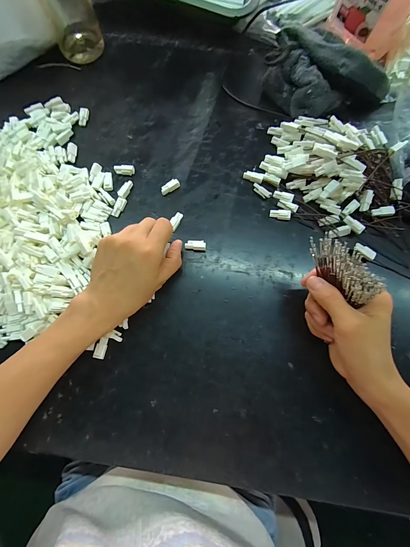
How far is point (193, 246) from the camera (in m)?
0.328
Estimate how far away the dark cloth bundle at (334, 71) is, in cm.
36.8
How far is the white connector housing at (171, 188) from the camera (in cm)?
35.5
